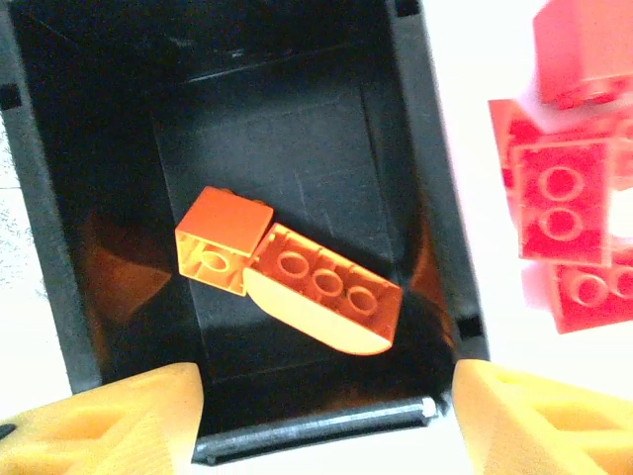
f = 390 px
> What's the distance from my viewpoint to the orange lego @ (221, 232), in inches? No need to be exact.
About 6 in from the camera.
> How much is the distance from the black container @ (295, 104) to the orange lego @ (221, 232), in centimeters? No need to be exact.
Estimated: 7 cm.
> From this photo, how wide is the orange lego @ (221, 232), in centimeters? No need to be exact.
Maybe 3 cm.
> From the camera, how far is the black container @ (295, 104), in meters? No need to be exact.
Close to 0.18 m.
